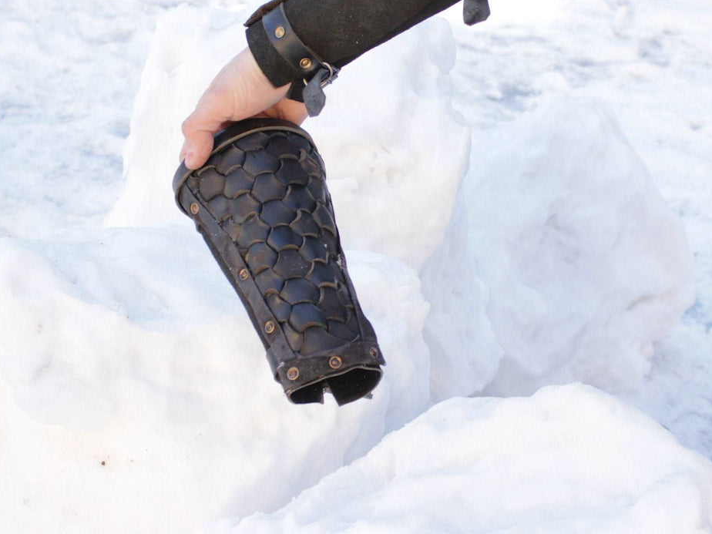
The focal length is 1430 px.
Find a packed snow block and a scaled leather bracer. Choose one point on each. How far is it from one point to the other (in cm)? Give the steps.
Packed snow block: pixel (505, 496), depth ≈ 112.5 cm
Scaled leather bracer: pixel (285, 257), depth ≈ 113.5 cm
Difference in the image plane ≈ 25.6 cm
Depth difference = 113.5 − 112.5 = 1.0 cm
Straight-line distance = √(difference in the image plane² + depth difference²) = √(25.6² + 1.0²) = 25.6 cm
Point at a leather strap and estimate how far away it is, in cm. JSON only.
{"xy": [300, 60], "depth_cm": 107.4}
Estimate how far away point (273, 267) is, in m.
1.130
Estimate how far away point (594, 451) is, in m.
1.144
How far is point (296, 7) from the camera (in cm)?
106.9
